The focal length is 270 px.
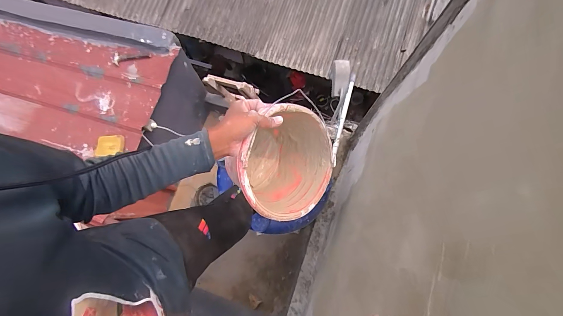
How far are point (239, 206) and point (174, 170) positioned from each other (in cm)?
49.5

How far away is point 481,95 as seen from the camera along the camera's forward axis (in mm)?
558

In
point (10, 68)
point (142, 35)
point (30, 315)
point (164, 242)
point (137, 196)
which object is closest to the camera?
point (30, 315)

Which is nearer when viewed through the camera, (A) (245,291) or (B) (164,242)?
(B) (164,242)

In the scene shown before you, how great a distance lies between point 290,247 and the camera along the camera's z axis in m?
2.217

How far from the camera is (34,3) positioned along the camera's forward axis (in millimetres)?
1727

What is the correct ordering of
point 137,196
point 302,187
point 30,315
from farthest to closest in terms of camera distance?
point 302,187
point 137,196
point 30,315

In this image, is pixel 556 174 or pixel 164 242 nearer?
pixel 556 174

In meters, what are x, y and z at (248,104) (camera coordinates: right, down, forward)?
(-0.064, -0.102, 0.521)

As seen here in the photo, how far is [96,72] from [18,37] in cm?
69.4

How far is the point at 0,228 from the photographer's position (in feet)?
0.682

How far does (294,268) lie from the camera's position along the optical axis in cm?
218.5

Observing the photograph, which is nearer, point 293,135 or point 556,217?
point 556,217

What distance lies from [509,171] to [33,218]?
1.921 ft

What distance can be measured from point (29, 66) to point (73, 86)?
36.7 centimetres

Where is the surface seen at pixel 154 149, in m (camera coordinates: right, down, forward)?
(-0.209, -0.015, 0.449)

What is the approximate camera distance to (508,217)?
1.262ft

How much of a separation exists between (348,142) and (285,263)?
3.557ft

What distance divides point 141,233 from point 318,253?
1617 millimetres

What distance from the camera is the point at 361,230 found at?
109.9 centimetres

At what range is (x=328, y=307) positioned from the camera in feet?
5.099

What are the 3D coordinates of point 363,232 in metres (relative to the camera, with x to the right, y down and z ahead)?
(0.322, 0.293, 1.070)

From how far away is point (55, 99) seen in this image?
5.359 feet
